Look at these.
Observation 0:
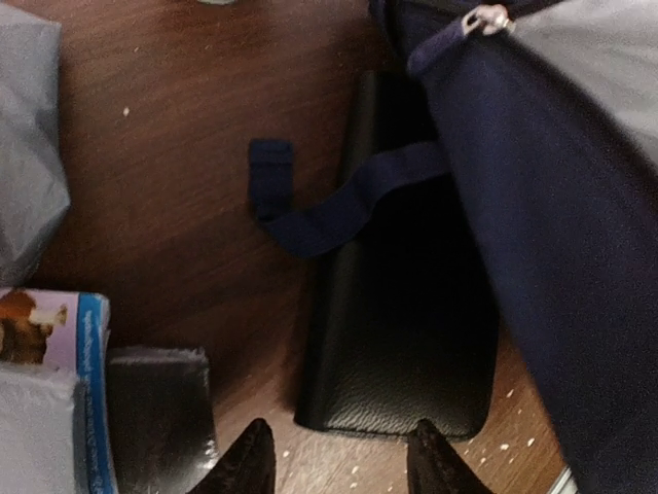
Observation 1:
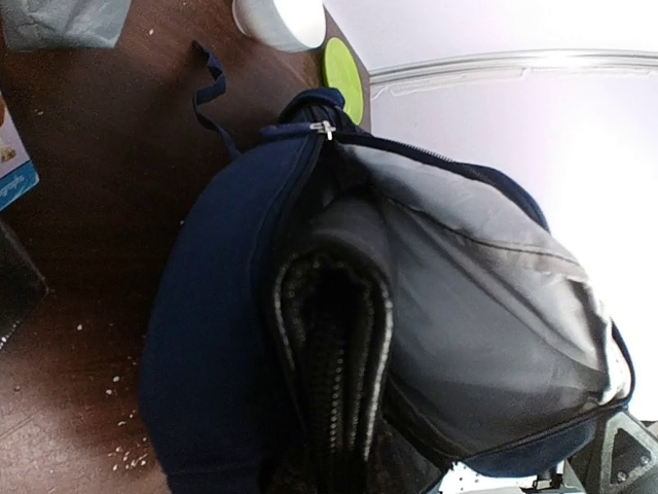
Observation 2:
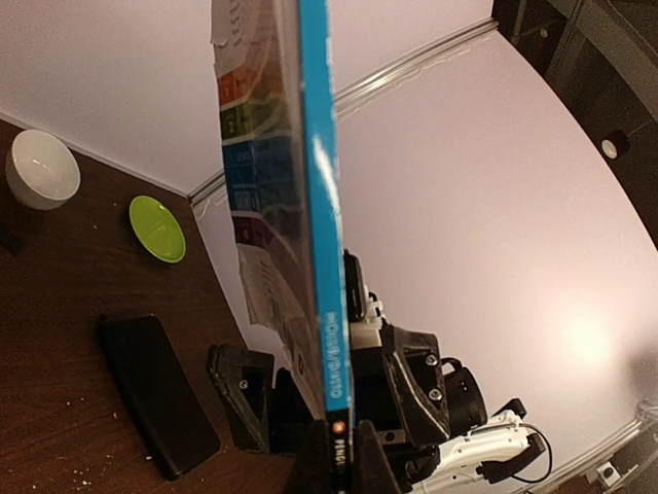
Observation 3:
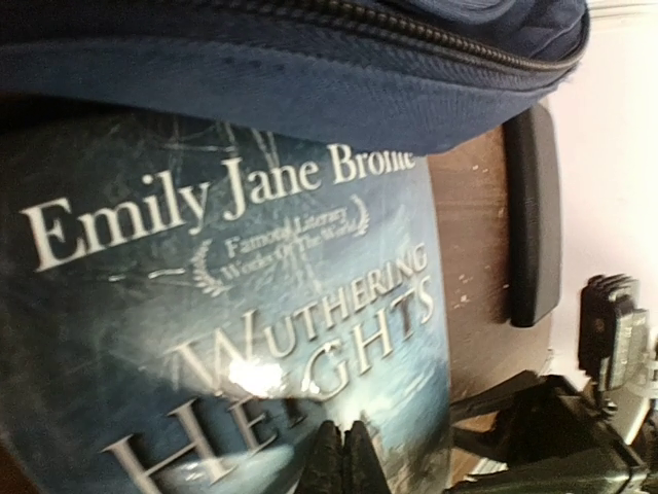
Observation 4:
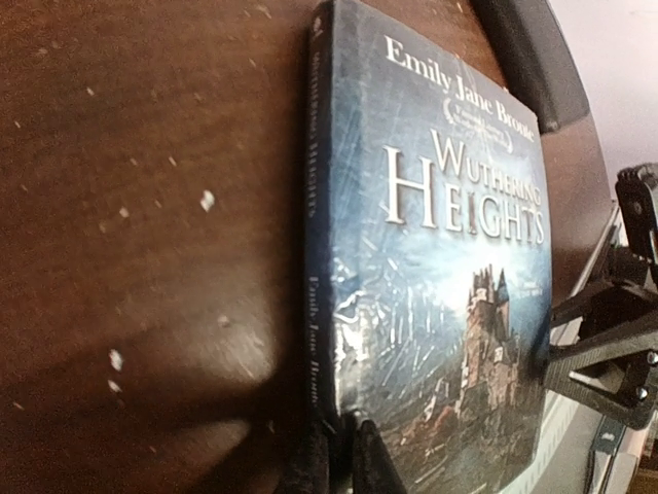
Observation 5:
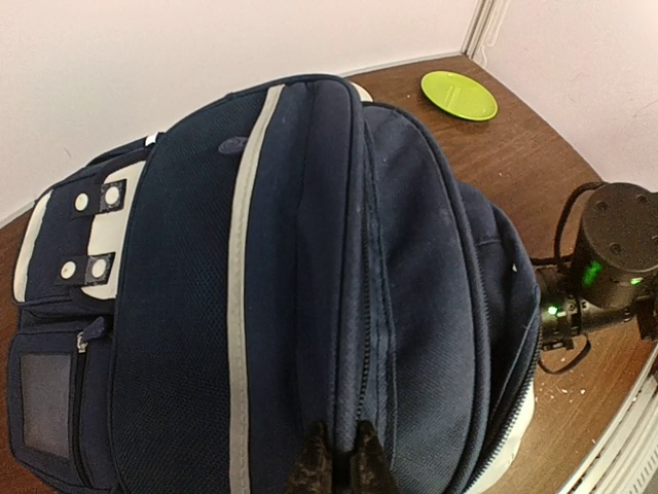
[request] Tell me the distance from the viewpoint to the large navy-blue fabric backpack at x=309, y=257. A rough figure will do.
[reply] 4 in
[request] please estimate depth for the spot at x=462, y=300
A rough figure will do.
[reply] 4 in
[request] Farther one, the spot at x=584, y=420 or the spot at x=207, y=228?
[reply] The spot at x=584, y=420
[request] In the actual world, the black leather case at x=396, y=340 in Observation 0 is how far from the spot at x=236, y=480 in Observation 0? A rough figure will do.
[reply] 4 in
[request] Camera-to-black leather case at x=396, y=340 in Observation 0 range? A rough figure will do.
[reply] 6 in
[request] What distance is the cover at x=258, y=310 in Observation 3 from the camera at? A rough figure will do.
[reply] 3 in
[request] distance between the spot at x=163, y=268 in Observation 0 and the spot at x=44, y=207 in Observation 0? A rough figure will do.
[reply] 3 in
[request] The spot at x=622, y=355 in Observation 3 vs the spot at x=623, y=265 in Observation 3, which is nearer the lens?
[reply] The spot at x=622, y=355 in Observation 3
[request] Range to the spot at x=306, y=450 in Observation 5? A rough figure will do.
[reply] 3 in
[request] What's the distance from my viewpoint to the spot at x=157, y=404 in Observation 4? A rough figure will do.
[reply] 3 in
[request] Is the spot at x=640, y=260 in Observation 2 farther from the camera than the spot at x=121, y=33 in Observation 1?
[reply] Yes
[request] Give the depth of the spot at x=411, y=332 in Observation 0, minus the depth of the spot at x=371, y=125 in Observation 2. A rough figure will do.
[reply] -24 in
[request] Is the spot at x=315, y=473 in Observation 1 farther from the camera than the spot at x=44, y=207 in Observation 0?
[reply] No
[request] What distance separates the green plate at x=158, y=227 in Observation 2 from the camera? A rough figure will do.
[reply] 25 in
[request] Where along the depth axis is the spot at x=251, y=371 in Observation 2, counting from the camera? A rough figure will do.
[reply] 8 in
